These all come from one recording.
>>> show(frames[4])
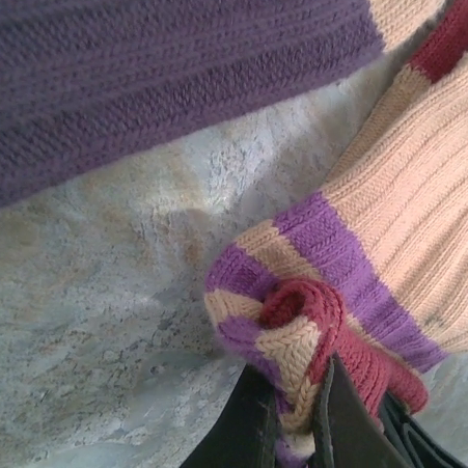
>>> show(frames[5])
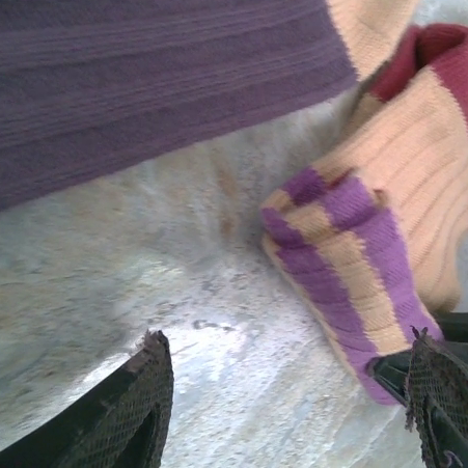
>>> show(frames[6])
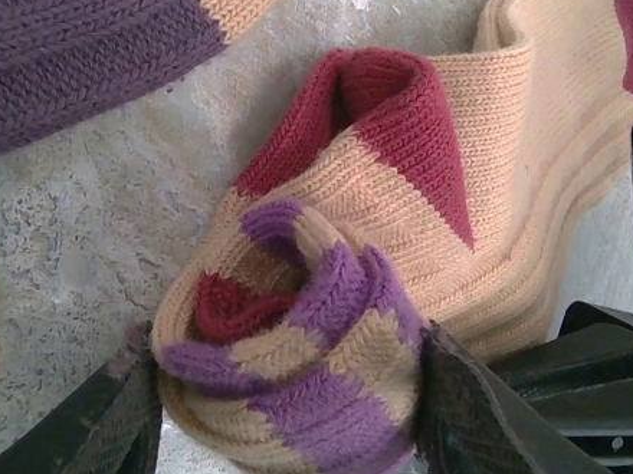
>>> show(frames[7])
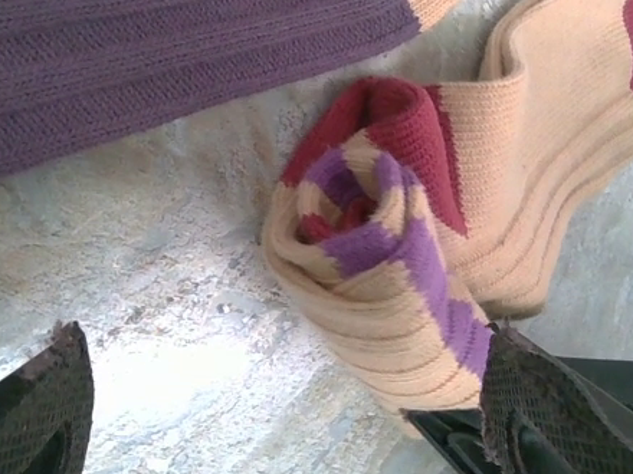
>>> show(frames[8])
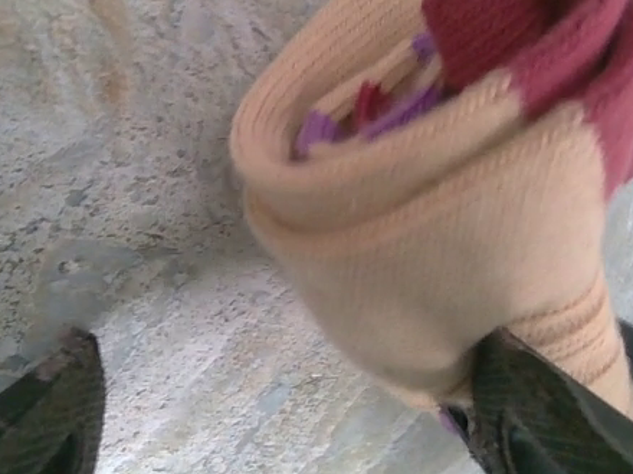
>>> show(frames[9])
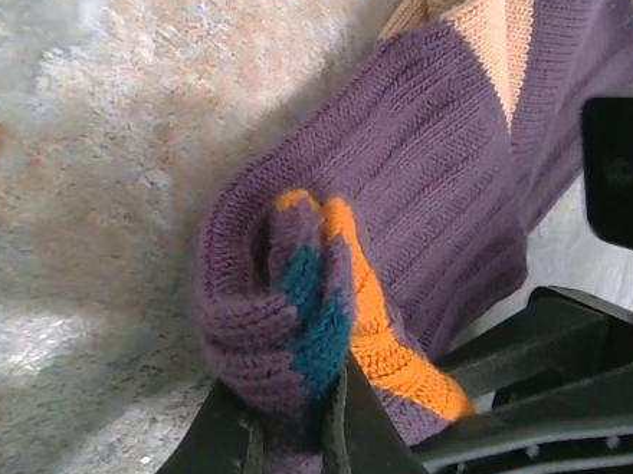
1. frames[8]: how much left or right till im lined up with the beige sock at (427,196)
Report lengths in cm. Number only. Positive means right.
+2
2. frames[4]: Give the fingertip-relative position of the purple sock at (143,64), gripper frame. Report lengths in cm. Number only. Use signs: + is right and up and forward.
-2, +7, +0
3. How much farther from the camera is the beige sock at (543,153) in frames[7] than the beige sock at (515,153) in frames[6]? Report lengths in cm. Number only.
5
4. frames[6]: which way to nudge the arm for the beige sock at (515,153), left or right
right
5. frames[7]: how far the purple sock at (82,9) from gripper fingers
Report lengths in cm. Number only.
7
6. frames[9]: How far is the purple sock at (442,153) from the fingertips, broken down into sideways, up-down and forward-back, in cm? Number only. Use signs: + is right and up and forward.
+3, +2, +4
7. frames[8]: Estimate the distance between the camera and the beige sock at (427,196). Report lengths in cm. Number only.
7
